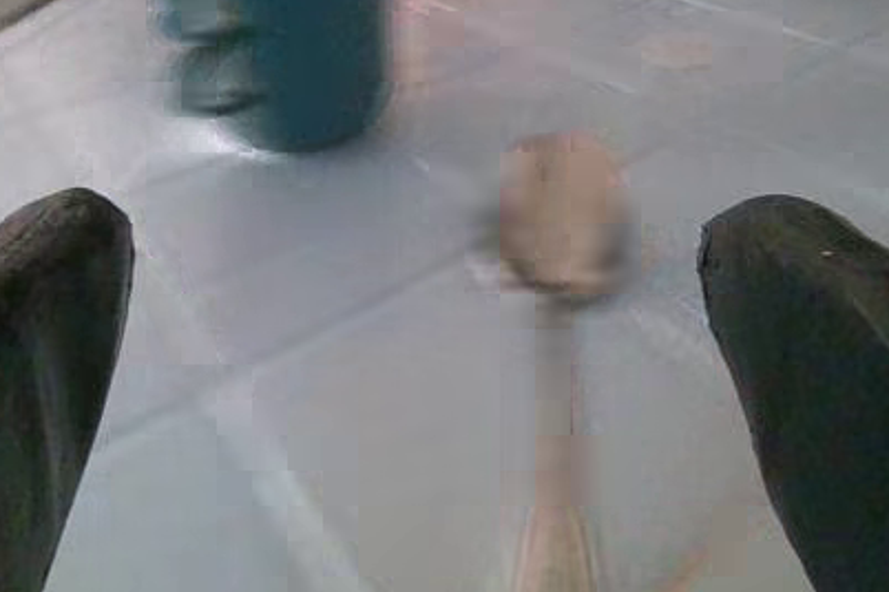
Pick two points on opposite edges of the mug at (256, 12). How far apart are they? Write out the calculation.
Physical span ~ 8.0 cm
Opposite edges: (155, 14), (387, 10)
Span in pixels = sqrt((387 - 155)**2 + (14 - 10)**2) = 232 px
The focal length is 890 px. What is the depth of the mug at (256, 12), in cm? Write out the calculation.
Distance = focal length * physical span / span in pixels = 890 * 8.0 / 232 = 30.7 cm
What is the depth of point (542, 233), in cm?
25.1
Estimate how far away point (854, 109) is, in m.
0.329
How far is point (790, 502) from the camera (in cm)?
8.4
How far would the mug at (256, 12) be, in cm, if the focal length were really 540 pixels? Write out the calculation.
Distance = focal length * physical span / span in pixels = 540 * 8.0 / 232 = 18.6 cm
